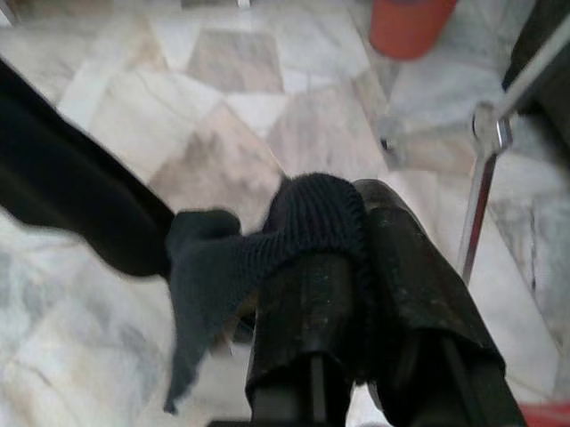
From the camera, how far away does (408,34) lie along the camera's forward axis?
0.968 meters

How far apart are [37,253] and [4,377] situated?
0.817 feet

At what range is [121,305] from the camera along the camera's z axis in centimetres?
73.6

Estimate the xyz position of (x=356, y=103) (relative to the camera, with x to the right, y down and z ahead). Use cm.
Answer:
(19.5, -28.8, 98.9)

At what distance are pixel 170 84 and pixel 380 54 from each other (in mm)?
623

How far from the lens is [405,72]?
104.4 centimetres

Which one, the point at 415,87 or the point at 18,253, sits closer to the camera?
the point at 18,253

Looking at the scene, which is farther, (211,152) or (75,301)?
(211,152)

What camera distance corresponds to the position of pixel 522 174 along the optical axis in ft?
2.924

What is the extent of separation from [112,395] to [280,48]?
3.241 feet

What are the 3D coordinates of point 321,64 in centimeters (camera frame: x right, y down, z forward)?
(10.5, -42.5, 106.3)

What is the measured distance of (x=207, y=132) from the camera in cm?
93.6

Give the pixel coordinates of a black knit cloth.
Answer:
(232, 259)

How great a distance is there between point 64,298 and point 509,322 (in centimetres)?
92.6

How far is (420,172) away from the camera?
88.7cm

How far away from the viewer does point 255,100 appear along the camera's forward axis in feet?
3.258

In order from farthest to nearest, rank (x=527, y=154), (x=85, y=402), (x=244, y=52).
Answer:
1. (x=244, y=52)
2. (x=527, y=154)
3. (x=85, y=402)

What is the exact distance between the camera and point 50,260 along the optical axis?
0.783 metres
